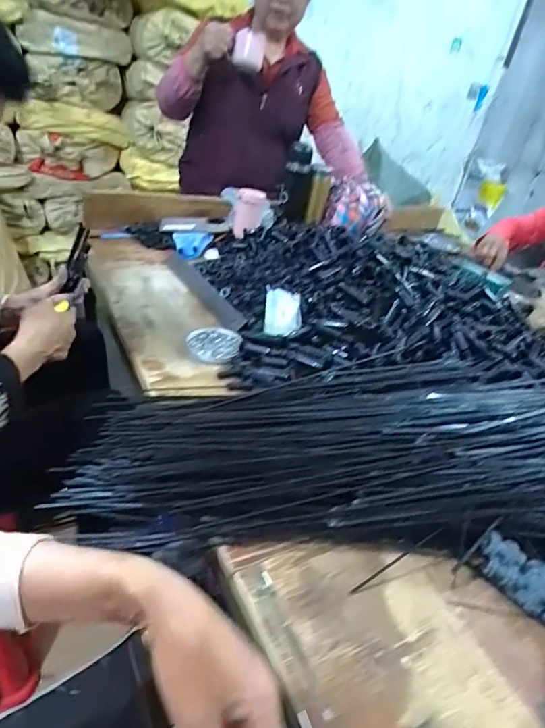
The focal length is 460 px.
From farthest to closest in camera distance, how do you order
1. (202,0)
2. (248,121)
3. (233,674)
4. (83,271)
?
(202,0)
(248,121)
(83,271)
(233,674)

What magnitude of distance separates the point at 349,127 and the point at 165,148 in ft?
4.039

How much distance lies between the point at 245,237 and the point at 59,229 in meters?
1.469

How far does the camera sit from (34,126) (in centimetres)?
188.2

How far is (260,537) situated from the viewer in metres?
0.458

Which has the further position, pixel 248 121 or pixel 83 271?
pixel 248 121

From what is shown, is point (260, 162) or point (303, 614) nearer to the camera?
point (303, 614)

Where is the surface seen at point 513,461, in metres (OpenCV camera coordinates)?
(0.265, 0.107, 0.509)

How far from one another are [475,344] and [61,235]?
1.979m

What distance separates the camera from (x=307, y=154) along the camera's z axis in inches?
44.75

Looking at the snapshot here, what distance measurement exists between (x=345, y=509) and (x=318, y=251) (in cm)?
61.6

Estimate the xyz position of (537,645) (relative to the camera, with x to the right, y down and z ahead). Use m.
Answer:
(0.239, 0.253, 0.417)

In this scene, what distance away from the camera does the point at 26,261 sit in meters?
2.162

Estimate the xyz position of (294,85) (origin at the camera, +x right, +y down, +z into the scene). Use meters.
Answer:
(0.062, -0.781, 1.299)

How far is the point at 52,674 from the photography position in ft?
3.137

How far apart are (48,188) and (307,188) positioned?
1402mm

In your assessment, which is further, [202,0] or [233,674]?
[202,0]

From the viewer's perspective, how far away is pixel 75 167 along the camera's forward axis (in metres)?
2.003

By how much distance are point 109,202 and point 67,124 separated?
46.67 inches

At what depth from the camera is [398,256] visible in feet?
3.098

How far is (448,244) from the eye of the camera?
141.4 centimetres

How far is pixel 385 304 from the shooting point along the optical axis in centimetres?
82.2

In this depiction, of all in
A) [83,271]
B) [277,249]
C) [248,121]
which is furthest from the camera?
[248,121]
